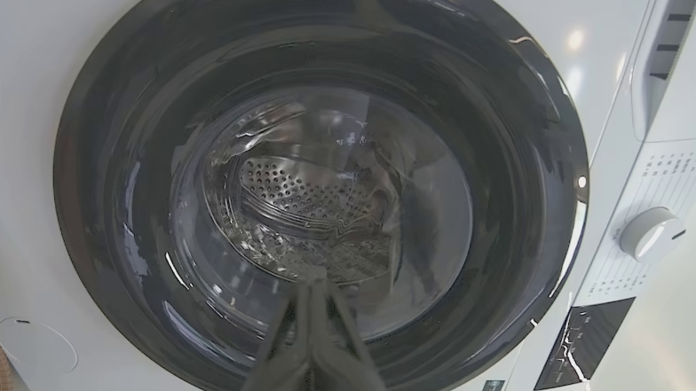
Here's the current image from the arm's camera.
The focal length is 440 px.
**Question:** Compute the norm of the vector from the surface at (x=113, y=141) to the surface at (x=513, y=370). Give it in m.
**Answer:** 0.514m

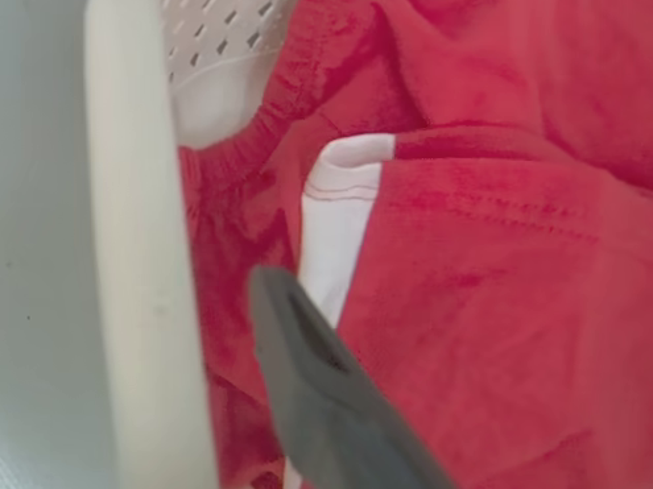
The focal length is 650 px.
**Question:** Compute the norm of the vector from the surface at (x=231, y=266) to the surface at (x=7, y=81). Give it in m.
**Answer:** 0.103m

